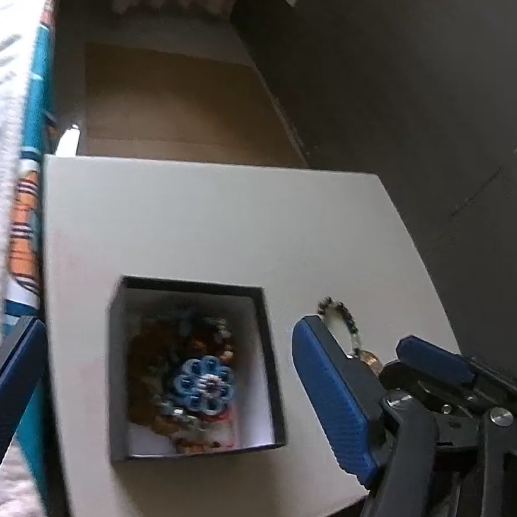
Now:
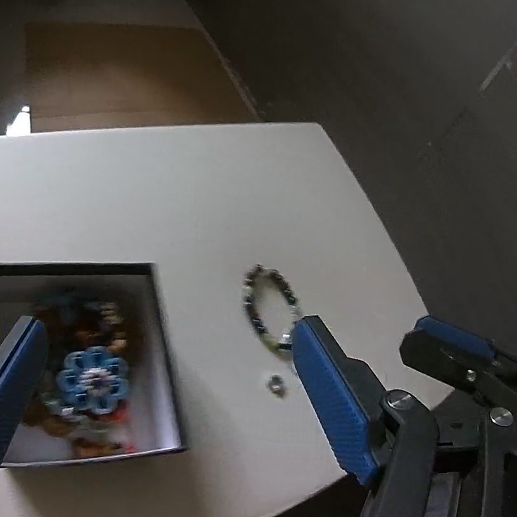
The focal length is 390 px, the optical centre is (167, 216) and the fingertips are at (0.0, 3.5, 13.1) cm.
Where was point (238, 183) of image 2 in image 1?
[312, 224]
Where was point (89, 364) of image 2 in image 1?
[204, 371]
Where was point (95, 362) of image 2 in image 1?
[209, 369]
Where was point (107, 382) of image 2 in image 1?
[219, 387]
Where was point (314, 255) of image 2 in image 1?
[372, 293]
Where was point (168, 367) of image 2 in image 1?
[269, 378]
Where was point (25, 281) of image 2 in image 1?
[148, 294]
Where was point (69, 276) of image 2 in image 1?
[188, 293]
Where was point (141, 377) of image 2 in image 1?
[239, 385]
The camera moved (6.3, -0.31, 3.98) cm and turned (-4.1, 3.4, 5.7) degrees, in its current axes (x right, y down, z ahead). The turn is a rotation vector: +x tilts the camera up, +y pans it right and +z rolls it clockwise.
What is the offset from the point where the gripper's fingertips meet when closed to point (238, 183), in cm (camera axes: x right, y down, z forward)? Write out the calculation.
Match in image 1: (312, 224)
Lens distortion: too large to triangulate
Depth: about 37.5 cm
Right of the camera: about 7.0 cm
Down from the camera: about -3.2 cm
From the fingertips = (right, down, depth) - fingertips = (7.0, -3.2, 37.5) - (0.0, 3.5, 13.1) = (7.0, -6.7, 24.4) cm
Between the fingers? no
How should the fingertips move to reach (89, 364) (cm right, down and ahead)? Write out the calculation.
Match in image 1: (204, 371)
Lens distortion: too large to triangulate
Depth: about 21.0 cm
Right of the camera: about -4.5 cm
Down from the camera: about 8.5 cm
From the fingertips = (right, down, depth) - fingertips = (-4.5, 8.5, 21.0) - (0.0, 3.5, 13.1) = (-4.5, 5.0, 7.9) cm
Between the fingers? no
